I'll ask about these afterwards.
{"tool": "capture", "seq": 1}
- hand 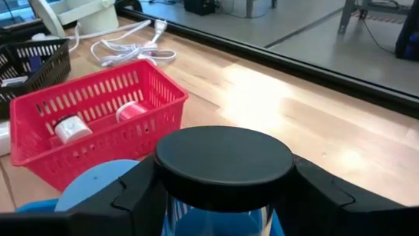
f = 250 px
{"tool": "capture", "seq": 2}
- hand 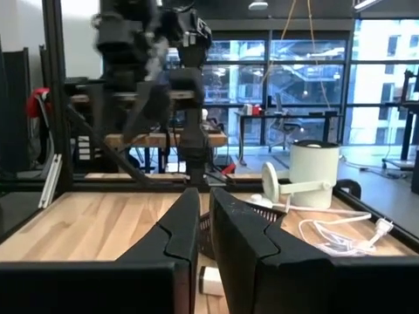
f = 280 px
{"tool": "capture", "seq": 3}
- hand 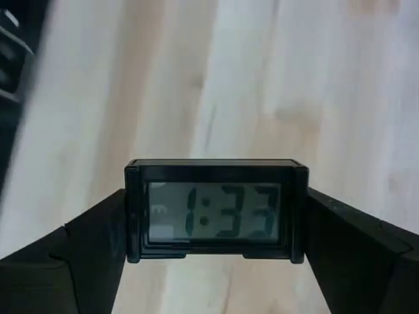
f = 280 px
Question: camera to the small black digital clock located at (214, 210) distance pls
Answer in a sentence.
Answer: The camera is 0.09 m from the small black digital clock located at (214, 210).

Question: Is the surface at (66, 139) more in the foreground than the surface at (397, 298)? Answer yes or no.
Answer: No

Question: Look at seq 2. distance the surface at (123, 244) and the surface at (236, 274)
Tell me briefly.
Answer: Best guess: 0.46 m.

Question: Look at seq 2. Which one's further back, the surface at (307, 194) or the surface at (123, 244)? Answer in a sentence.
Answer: I think the surface at (307, 194).

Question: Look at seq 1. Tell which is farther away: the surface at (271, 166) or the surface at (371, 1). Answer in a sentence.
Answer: The surface at (371, 1), it's more distant.

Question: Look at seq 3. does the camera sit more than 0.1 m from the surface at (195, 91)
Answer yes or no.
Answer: Yes

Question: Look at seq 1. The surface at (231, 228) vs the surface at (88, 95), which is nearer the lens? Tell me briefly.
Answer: The surface at (231, 228).

